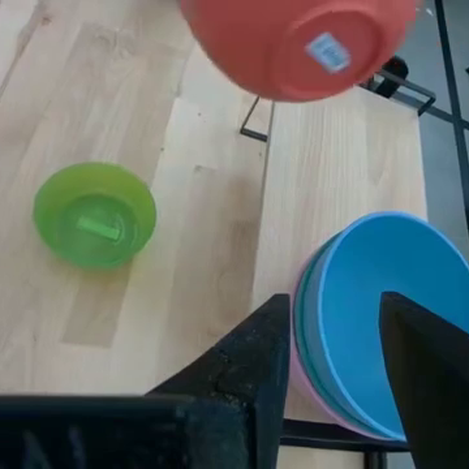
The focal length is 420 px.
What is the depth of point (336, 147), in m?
0.468
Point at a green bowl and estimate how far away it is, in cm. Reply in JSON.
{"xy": [95, 213], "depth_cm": 47.7}
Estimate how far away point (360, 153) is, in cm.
48.0
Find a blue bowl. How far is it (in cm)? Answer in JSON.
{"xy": [390, 254], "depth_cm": 33.4}
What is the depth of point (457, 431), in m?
0.067
